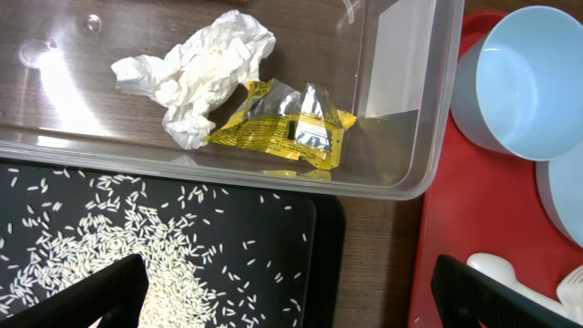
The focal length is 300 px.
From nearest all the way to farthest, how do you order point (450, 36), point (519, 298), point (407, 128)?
point (519, 298)
point (450, 36)
point (407, 128)

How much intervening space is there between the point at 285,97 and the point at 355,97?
0.080 meters

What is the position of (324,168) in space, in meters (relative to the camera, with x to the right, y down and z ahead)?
(0.024, 0.002, 0.220)

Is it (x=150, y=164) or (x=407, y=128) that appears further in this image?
(x=407, y=128)

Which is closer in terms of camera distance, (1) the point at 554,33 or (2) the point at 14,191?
(2) the point at 14,191

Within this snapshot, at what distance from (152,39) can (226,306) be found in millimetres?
208

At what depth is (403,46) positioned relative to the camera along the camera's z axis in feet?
0.626

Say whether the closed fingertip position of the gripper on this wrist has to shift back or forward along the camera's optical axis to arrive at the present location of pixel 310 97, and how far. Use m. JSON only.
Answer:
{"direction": "forward", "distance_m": 0.084}

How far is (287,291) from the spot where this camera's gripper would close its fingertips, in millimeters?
157

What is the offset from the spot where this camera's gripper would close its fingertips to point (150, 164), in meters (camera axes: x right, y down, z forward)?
(-0.061, -0.034, 0.034)

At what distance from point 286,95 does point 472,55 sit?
0.519 feet

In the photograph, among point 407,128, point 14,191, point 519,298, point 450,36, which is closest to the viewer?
point 519,298

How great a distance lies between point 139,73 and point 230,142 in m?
0.069

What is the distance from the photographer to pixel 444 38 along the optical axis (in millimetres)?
157

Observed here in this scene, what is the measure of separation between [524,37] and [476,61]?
0.079 meters

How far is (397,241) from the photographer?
0.259m

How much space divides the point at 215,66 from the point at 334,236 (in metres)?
0.158

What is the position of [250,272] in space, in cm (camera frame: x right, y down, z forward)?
(-3.2, 8.4, 23.0)

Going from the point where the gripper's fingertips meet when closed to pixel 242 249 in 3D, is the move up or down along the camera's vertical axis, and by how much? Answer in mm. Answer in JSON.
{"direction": "down", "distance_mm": 31}

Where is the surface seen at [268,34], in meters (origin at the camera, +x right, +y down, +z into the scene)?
(-0.016, -0.087, 0.196)

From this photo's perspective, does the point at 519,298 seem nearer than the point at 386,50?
Yes

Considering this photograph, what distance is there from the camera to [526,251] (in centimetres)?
28.5

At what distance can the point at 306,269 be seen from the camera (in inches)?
9.44

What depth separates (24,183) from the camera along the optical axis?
0.652 feet

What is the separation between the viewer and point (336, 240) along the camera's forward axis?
24.6 centimetres

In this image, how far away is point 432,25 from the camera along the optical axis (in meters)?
0.167

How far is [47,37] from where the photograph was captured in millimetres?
203
